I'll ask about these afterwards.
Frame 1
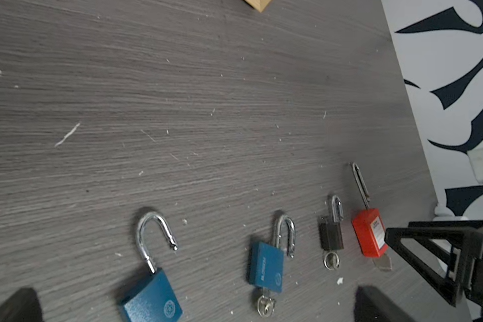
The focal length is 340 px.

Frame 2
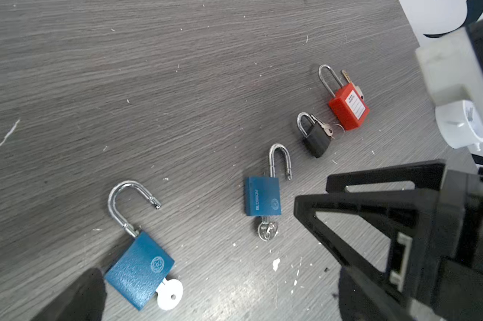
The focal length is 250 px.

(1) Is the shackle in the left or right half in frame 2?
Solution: left
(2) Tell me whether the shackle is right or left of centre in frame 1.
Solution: left
